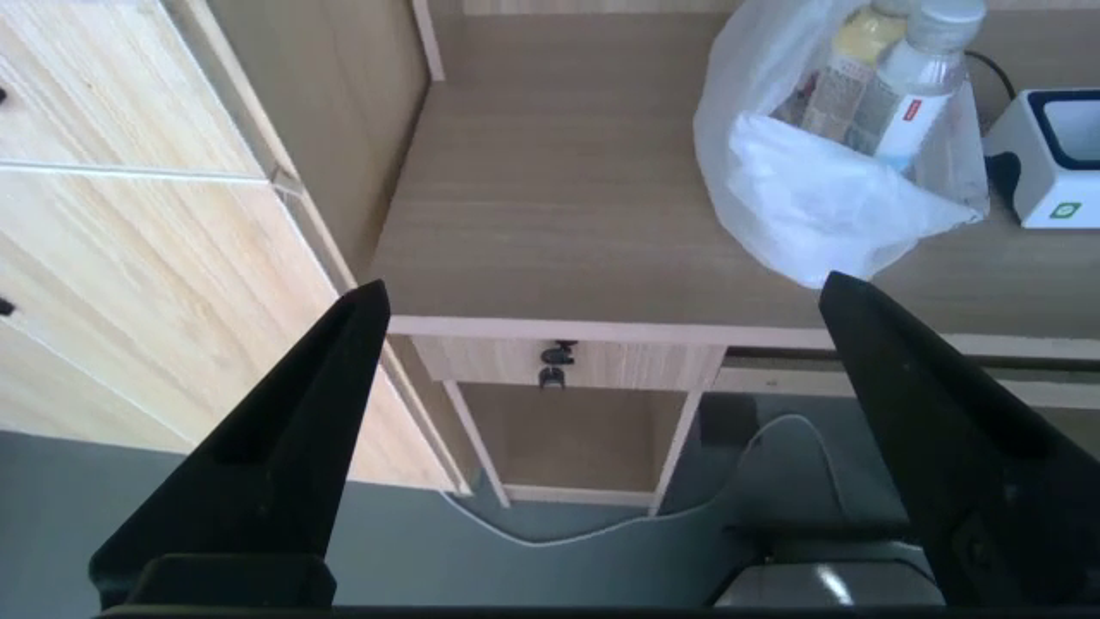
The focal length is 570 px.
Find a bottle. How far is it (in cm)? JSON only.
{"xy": [918, 79], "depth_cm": 38.0}
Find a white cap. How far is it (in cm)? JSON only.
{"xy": [937, 36], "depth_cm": 36.0}
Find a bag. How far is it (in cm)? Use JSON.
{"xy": [822, 212], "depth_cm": 41.4}
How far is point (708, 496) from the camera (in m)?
1.10
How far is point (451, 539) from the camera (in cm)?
108.5
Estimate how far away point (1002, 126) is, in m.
0.52
